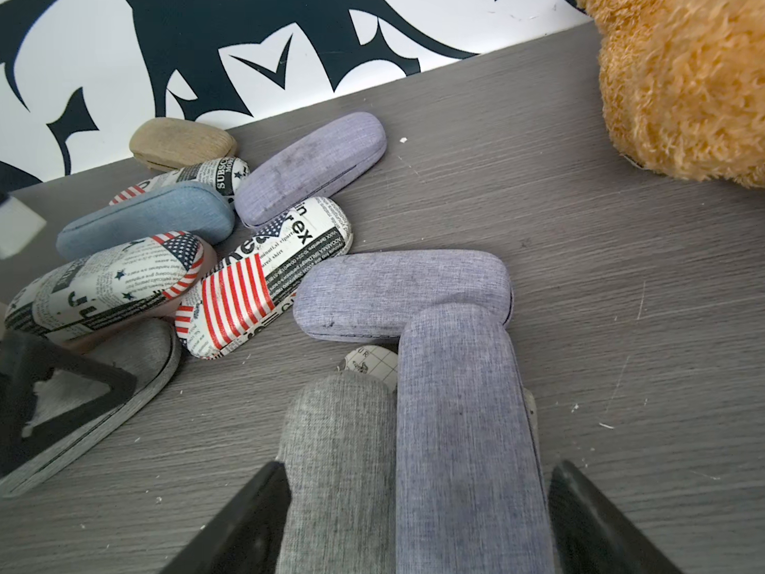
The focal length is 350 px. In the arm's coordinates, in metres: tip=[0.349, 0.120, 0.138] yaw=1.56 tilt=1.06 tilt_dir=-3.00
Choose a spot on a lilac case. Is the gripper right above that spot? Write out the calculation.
Lilac case: at (461, 422)
Going straight down, the gripper lands at: (463, 491)
Gap right in the image ≈ 0.001 m
Gap up in the image ≈ 0.025 m
Image right, in the arm's axes = (cos(yaw), sin(yaw)) = (cos(1.56), sin(1.56)) = (0.011, 1.000)
Image up, in the arm's axes = (-sin(yaw), cos(yaw)) = (-1.000, 0.011)
Move = gap right × image right + gap up × image up = 0.001 × (0.011, 1.000) + 0.025 × (-1.000, 0.011) = (-0.025, 0.001) m
Goal = tip + move = (0.349, 0.120) + (-0.025, 0.001) = (0.324, 0.121) m
Length of the move = √((-0.025)² + 0.001²) = 0.025 m
Lined up (within 0.02 m)? 0.025 ≥ 0.02, so no
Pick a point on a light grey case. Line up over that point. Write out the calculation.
Light grey case: at (338, 476)
Going straight down, the gripper lands at: (463, 491)
Gap right in the image ≈ -0.054 m
Gap up in the image ≈ 0.006 m
Image right, in the arm's axes = (cos(yaw), sin(yaw)) = (cos(1.56), sin(1.56)) = (0.011, 1.000)
Image up, in the arm's axes = (-sin(yaw), cos(yaw)) = (-1.000, 0.011)
Move = gap right × image right + gap up × image up = -0.054 × (0.011, 1.000) + 0.006 × (-1.000, 0.011) = (-0.007, -0.054) m
Goal = tip + move = (0.349, 0.120) + (-0.007, -0.054) = (0.342, 0.066) m
Length of the move = √((-0.007)² + (-0.054)²) = 0.054 m
Lined up before the move (within 0.02 m)? 0.054 ≥ 0.02, so no
